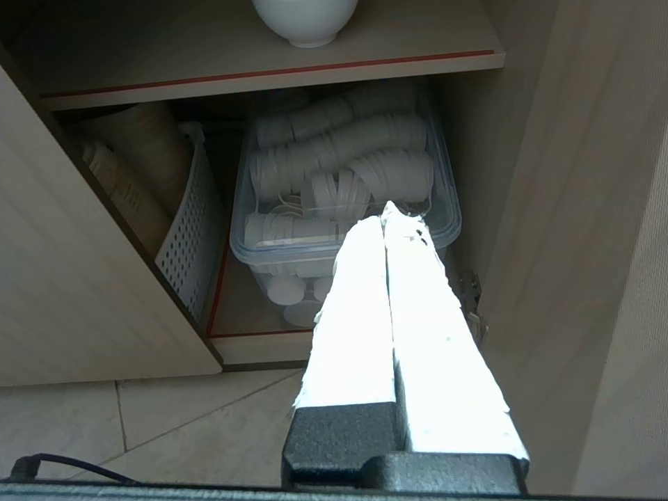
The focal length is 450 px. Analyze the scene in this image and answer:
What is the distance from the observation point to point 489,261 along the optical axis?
539 mm

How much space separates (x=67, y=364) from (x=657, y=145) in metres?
0.782

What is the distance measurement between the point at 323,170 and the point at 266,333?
27.0 centimetres

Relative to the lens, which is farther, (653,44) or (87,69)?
(87,69)

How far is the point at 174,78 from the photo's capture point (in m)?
0.469

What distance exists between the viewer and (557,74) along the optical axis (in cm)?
31.7

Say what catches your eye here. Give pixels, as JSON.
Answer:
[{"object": "bowl", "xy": [305, 20]}]

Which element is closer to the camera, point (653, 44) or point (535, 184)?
point (653, 44)

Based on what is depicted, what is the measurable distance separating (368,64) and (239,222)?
0.269 metres

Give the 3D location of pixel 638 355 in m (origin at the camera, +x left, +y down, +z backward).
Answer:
(-0.190, 0.066, -0.271)

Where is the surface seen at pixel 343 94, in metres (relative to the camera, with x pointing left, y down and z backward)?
(-0.016, -0.267, -0.763)

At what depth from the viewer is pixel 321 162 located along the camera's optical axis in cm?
68.1

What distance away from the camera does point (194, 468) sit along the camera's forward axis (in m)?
0.697

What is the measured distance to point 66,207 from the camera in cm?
42.4

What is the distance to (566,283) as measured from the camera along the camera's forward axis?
348 millimetres

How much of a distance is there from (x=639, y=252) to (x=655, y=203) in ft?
0.113

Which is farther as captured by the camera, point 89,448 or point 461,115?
point 89,448

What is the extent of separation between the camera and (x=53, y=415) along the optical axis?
0.776m
